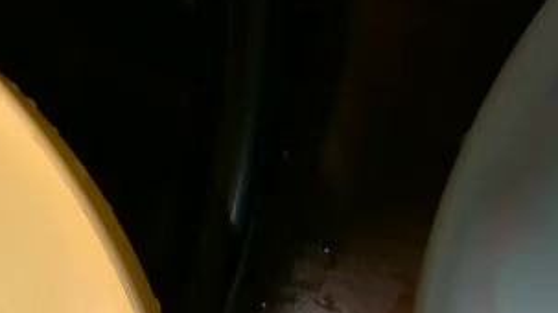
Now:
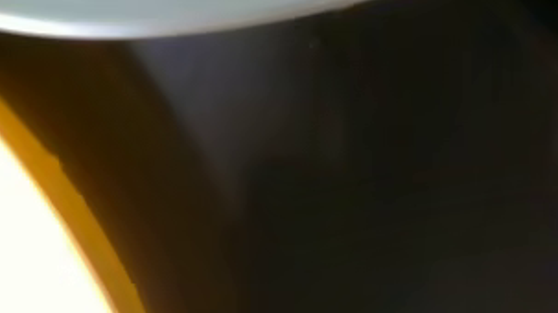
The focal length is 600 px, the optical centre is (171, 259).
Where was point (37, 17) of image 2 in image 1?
out of view
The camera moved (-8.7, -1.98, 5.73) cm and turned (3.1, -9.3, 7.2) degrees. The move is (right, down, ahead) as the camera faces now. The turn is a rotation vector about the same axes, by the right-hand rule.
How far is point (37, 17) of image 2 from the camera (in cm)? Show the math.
Match in image 1: out of view, so can't triangulate
Depth by eye ≈ 7.9 cm
